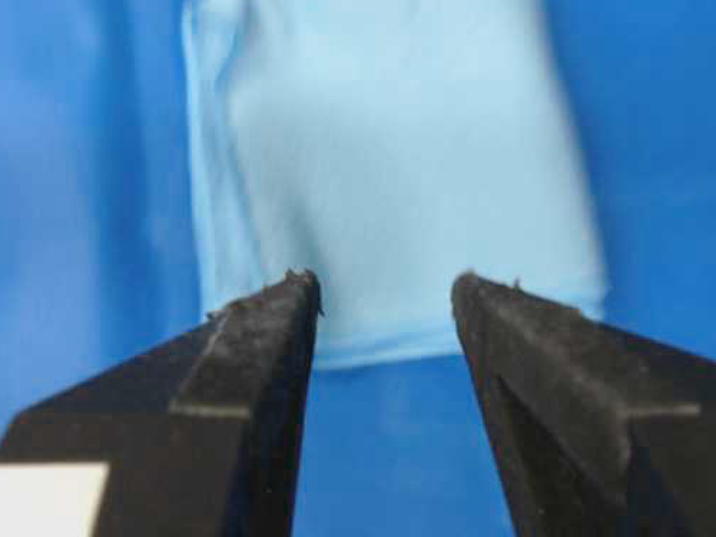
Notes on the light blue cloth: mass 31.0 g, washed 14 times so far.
Input: Estimate the real-world distance between the surface at column 307, row 311 and the towel seen at column 394, row 141.
Output: approx. 22.0cm
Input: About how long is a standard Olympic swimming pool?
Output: 50 metres
Input: Estimate the distance from the camera to the towel seen at column 394, row 141.
Output: approx. 34.3cm
Input: From the surface at column 172, row 434, how far is the surface at column 247, row 388?
Output: approx. 1.3cm
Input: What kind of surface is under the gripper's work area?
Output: A plain blue surface
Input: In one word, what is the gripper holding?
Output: Nothing
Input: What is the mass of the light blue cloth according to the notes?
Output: The light blue cloth has a mass of 31.0 g.
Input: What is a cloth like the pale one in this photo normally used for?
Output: Wiping or drying things
